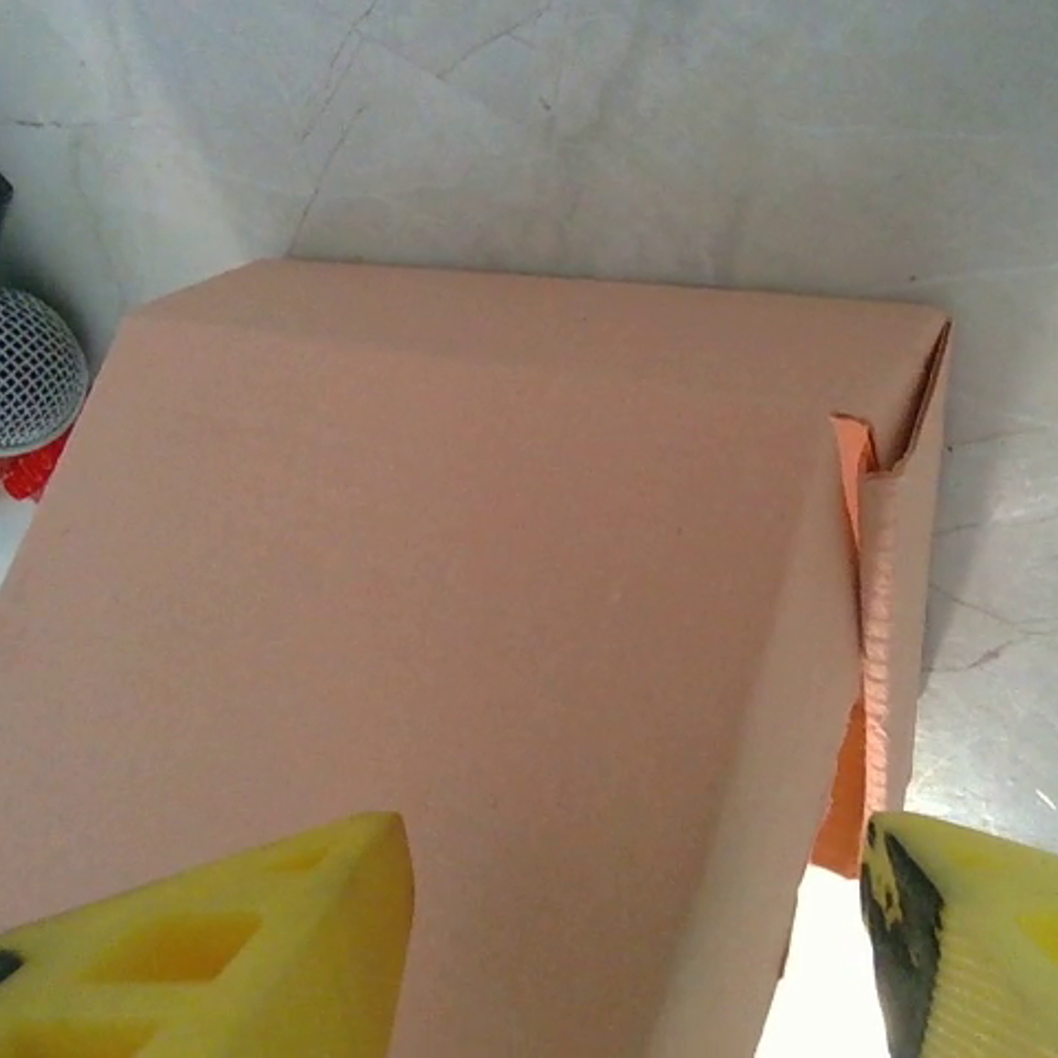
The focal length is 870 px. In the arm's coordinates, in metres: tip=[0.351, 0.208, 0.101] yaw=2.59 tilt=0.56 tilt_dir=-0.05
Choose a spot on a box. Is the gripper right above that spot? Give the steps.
Box: pixel (490, 556)
Where the gripper would land: (679, 780)
Gap right in the picture: about -0.036 m
Gap up in the picture: about 0.007 m
Picture right, in the arm's axes = (cos(yaw), sin(yaw)) = (cos(2.59), sin(2.59)) = (-0.852, 0.524)
Picture up, in the arm's axes = (-sin(yaw), cos(yaw)) = (-0.524, -0.852)
Move = gap right * picture right + gap up * picture up = -0.036 * (-0.852, 0.524) + 0.007 * (-0.524, -0.852) = (0.027, -0.025) m
New position = tip + move = (0.351, 0.208) + (0.027, -0.025) = (0.378, 0.183) m
Length of the move = sqrt(0.027^2 + (-0.025)^2) = 0.037 m
Lined up (within 0.02 m)? 0.037 >= 0.02, so no
